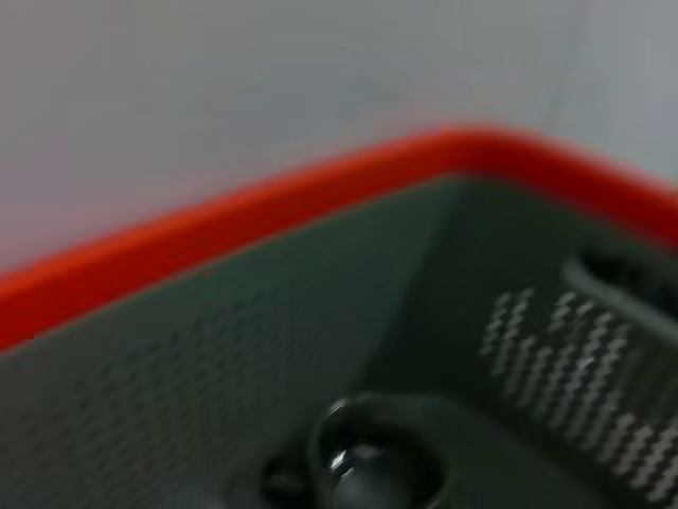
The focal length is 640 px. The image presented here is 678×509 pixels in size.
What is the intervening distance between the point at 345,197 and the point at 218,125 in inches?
2.97

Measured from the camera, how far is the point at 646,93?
0.489 meters

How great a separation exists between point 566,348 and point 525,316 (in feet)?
0.084

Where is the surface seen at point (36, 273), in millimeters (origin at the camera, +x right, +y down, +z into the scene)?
(-95, 5, 210)

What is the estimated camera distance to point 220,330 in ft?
0.907

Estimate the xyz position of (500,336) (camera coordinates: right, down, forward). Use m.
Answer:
(0.095, 0.044, 0.364)

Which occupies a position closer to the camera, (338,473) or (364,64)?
(364,64)

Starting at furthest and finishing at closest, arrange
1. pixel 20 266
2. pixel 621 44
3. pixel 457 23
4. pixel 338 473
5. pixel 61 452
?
pixel 621 44, pixel 338 473, pixel 457 23, pixel 61 452, pixel 20 266

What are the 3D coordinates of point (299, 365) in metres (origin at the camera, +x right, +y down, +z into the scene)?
(-0.017, 0.055, 0.332)

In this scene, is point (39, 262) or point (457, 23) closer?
point (39, 262)

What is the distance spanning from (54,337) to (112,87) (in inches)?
3.38

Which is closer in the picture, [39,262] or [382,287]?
[39,262]

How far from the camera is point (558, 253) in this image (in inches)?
12.76

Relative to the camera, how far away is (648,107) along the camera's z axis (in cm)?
50.7

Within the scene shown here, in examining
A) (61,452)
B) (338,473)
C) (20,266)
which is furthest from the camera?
(338,473)

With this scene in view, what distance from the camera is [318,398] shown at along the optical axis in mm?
363

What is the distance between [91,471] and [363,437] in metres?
0.151

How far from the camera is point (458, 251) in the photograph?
1.145ft

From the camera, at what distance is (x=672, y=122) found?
566 millimetres

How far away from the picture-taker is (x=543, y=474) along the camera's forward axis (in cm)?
37.4

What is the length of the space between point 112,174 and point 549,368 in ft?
0.821

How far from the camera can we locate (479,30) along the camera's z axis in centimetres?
31.0

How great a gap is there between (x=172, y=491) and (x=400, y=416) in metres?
0.128
